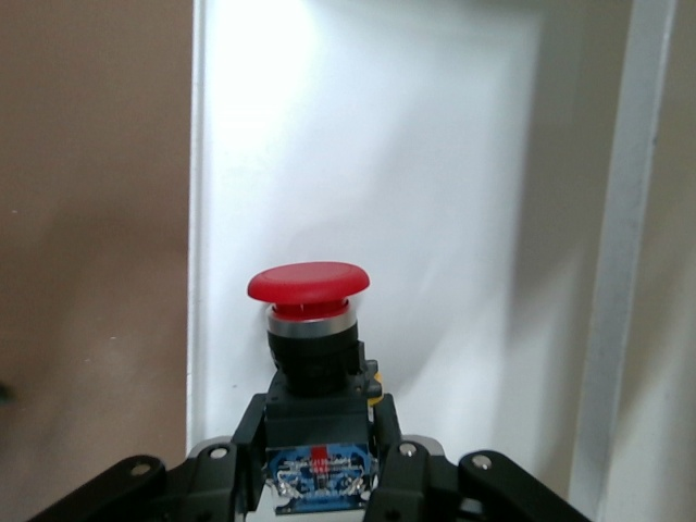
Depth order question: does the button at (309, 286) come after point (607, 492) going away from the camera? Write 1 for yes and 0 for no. 0
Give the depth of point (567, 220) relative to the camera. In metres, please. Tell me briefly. In this image, the depth of point (567, 220) is roughly 0.190 metres.
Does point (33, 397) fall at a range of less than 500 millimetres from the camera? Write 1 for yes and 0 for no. 1
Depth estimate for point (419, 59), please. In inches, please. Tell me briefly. Point (419, 59) is at a depth of 6.4 inches.
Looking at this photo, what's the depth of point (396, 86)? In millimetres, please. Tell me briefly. The z-distance from the camera to point (396, 86) is 164 millimetres.
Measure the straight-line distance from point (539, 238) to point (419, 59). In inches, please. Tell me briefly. distance from point (539, 238) to point (419, 59) is roughly 3.7 inches
